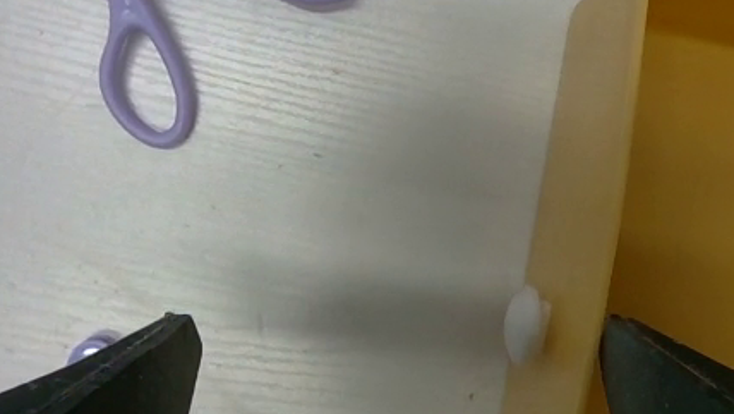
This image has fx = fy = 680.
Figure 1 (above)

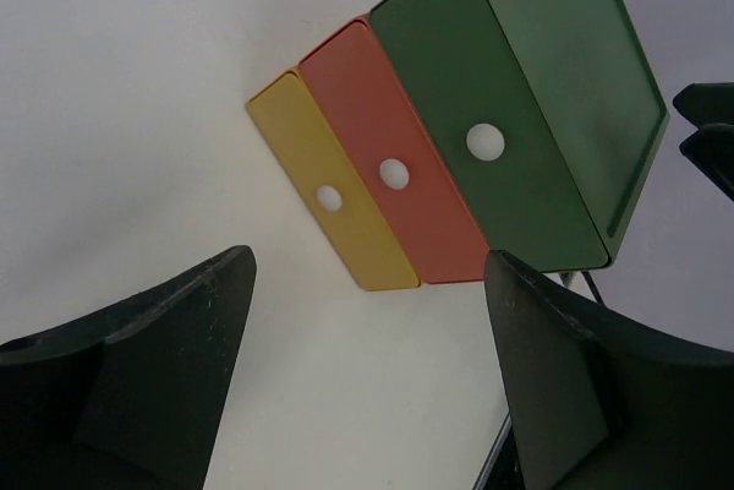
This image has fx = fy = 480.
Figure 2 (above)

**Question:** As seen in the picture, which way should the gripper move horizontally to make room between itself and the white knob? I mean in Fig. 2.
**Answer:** Left

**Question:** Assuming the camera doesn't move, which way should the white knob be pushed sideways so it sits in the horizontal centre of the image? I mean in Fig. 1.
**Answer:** Left

